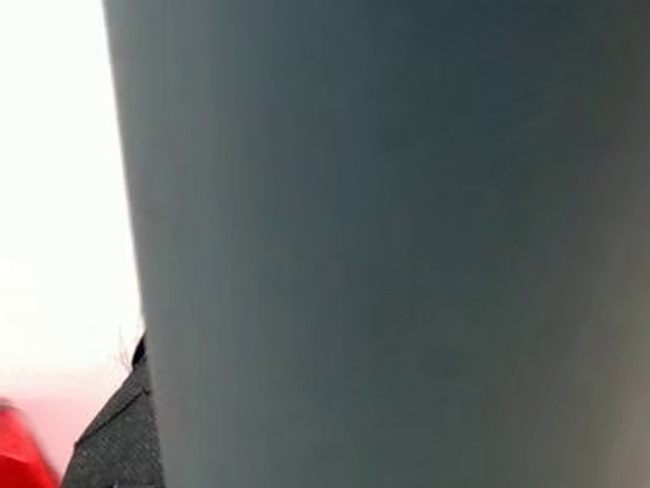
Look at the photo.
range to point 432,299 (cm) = 4
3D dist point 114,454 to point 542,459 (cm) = 5
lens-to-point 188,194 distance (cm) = 5
